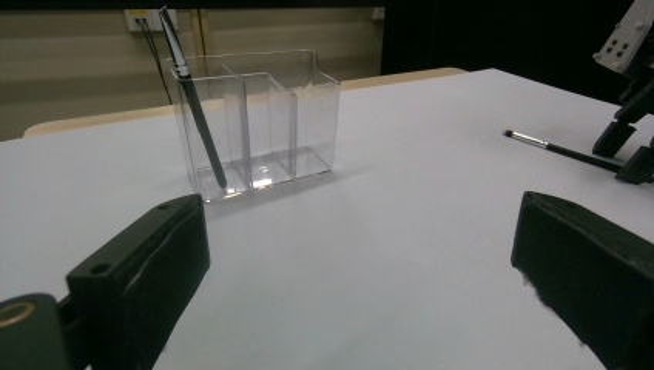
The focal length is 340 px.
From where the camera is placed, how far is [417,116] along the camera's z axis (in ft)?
1.51

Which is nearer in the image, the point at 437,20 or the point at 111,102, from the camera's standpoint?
the point at 111,102

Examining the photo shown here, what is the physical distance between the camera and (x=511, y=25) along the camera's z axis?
116.1 cm

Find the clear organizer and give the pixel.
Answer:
(266, 122)

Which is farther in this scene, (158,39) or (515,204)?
(158,39)

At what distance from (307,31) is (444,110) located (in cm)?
134.5

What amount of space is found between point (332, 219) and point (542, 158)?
0.27 meters

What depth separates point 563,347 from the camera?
0.611ft

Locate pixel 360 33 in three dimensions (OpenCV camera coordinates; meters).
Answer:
(0.175, -0.824, 1.809)

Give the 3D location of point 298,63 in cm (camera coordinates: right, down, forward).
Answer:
(-2.7, -11.0, 30.4)

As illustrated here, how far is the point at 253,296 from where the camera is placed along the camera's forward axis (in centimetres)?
20.4

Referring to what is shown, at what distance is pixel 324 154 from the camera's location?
310mm

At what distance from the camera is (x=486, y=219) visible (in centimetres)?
27.8

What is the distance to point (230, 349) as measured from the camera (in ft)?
0.58

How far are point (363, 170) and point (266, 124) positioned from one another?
4.53 inches

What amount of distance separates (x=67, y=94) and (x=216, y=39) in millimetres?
600

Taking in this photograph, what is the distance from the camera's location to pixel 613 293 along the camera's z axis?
0.218 ft

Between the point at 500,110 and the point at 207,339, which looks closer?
the point at 207,339
